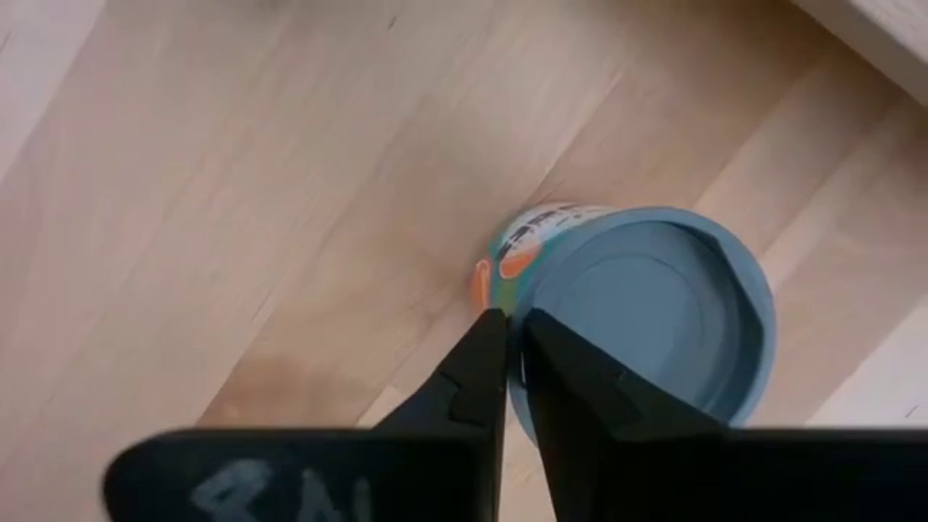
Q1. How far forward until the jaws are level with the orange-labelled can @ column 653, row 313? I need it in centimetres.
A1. 1.2 centimetres.

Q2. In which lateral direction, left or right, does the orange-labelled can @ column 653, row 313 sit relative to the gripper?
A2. Right.

